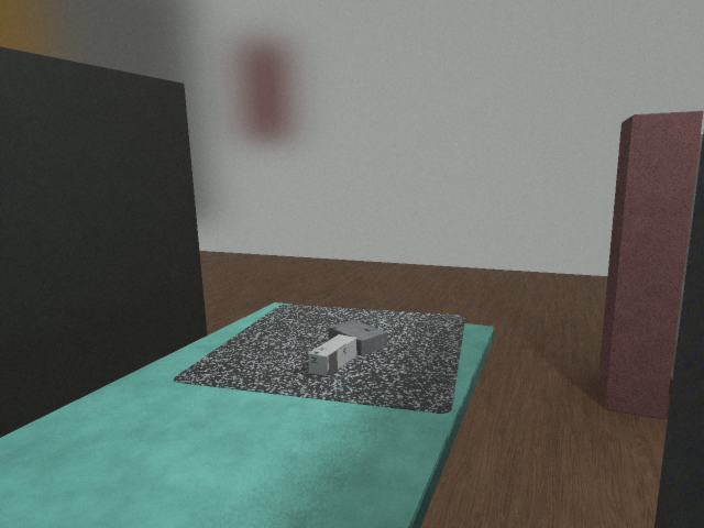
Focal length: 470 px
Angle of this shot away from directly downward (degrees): 78
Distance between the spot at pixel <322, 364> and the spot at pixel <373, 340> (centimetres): 12.0
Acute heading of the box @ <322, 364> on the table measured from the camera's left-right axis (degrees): 60
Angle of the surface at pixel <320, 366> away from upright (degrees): 0
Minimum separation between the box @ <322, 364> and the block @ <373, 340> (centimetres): 0.6
